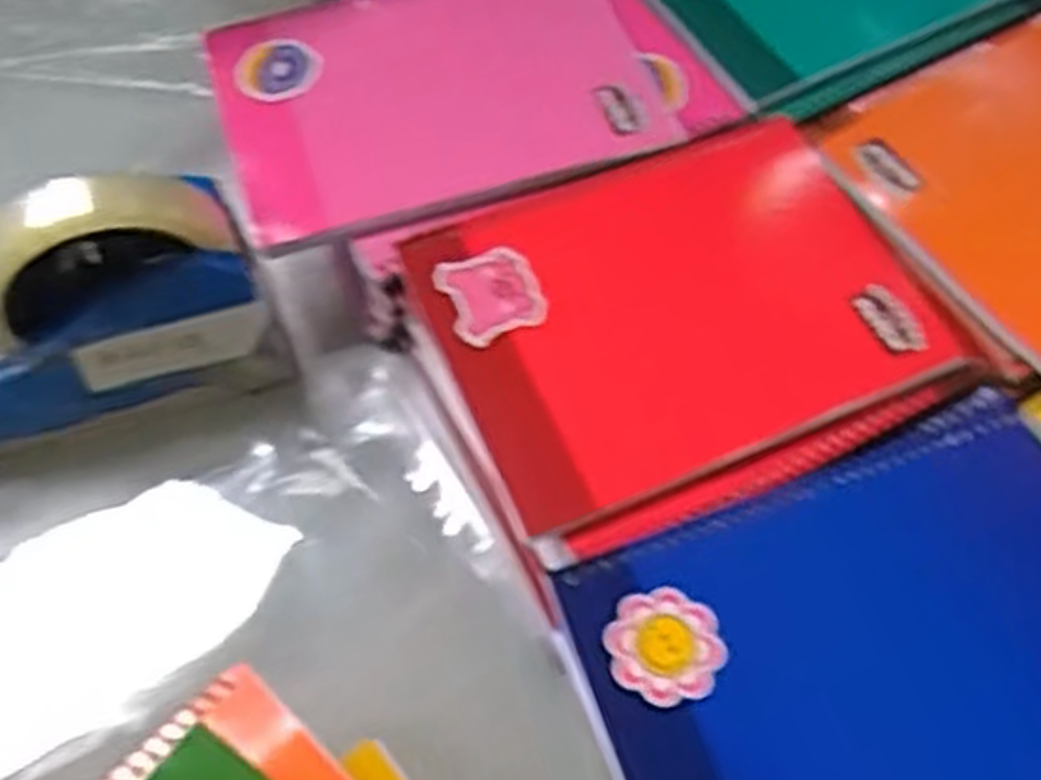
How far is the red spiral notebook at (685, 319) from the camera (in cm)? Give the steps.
Edge pixels: (460, 416), (887, 244)
Actual size ≈ 19.3 cm
Apparent size = √((887 − 460)² + (416 − 244)²) = 460 px
Focal length ≈ 1160 px
Distance from the camera = focal length × actual size / apparent size = 1160 × 19.3 / 460 = 48.7 cm
